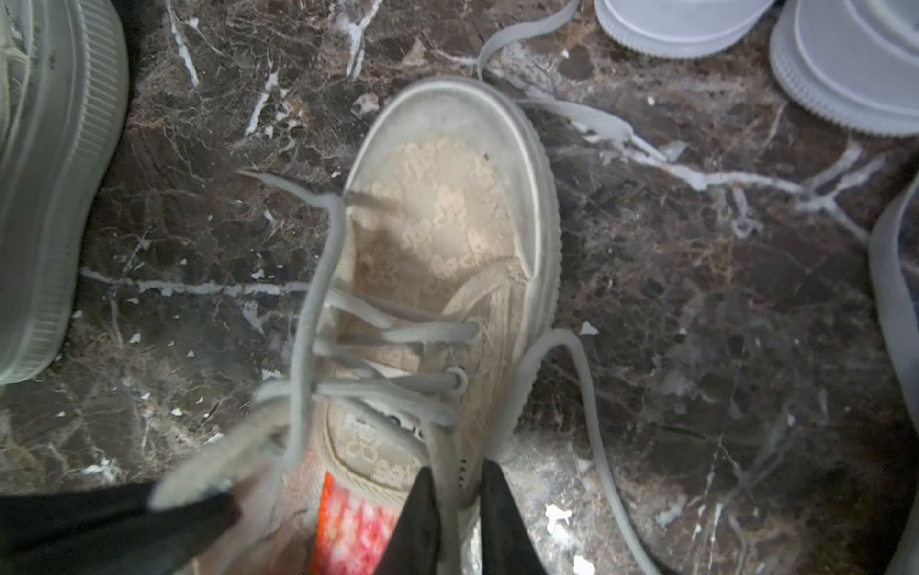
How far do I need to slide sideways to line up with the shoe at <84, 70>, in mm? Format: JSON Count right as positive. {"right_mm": -226}
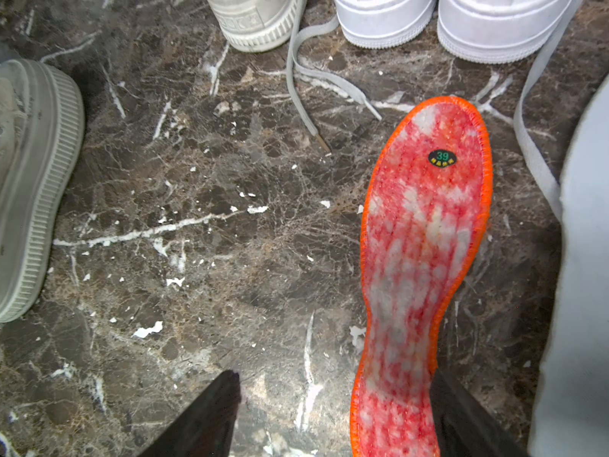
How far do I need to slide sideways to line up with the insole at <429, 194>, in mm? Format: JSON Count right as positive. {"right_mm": 60}
